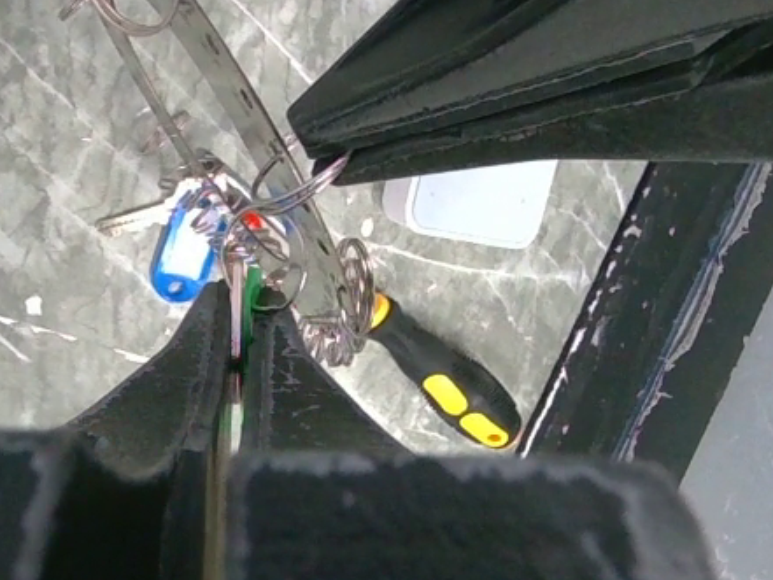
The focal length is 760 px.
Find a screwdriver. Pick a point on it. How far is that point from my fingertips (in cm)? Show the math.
Where the fingertips would meet: at (250, 304), depth: about 14.9 cm
Screwdriver: at (467, 395), depth: about 33.8 cm
Forward = object depth - fingertip depth = 33.8 - 14.9 = 18.9 cm
Right of the fingertips: about 8.9 cm
Down from the fingertips: about 6.3 cm
Straight-line distance = sqrt(forward^2 + right^2 + down^2) = sqrt(18.9^2 + 8.9^2 + 6.3^2) = 21.8 cm
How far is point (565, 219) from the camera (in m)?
0.370
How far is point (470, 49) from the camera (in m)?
0.101
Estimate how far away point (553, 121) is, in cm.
10.2
